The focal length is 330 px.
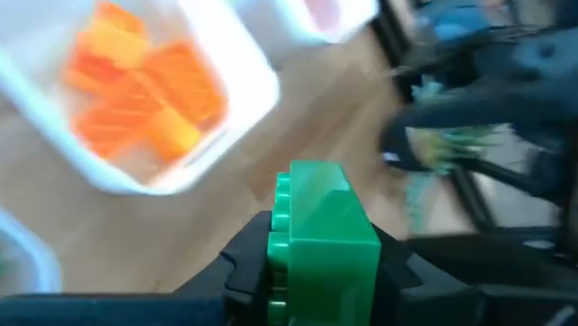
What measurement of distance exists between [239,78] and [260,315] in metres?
0.230

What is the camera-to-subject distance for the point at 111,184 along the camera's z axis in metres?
0.202

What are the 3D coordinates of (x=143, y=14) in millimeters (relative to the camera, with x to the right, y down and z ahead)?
(-121, -123, 275)

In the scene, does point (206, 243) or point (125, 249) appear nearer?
point (125, 249)

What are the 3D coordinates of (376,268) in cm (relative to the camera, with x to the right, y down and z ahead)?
(1.9, 2.3, 7.2)

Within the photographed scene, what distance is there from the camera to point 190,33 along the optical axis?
272 millimetres

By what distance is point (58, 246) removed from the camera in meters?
0.210

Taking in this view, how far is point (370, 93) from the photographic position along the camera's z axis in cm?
51.6

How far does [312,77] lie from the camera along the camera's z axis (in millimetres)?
427

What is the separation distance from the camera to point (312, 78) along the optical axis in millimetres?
427

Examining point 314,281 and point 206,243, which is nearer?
point 314,281

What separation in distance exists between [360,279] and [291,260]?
0.61 inches

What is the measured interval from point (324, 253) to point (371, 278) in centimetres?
1.2

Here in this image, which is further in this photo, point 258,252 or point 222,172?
point 222,172

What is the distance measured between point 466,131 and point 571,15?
357mm

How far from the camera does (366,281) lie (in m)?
0.072

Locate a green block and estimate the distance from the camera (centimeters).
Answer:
(325,240), 7.1 centimeters

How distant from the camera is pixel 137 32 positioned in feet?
0.732
